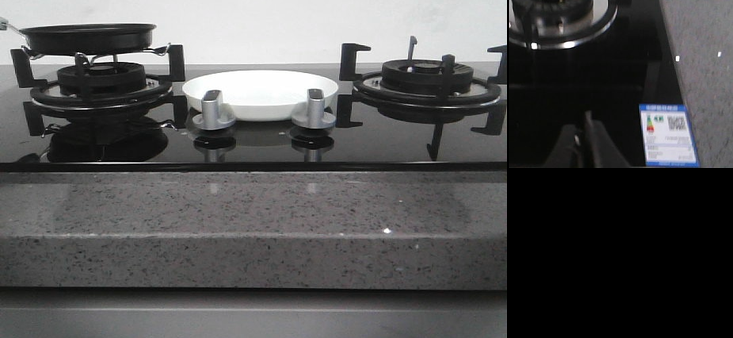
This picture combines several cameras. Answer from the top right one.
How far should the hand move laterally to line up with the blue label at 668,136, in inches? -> right: 3.2 inches
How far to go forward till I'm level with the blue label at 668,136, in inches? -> 6.8 inches
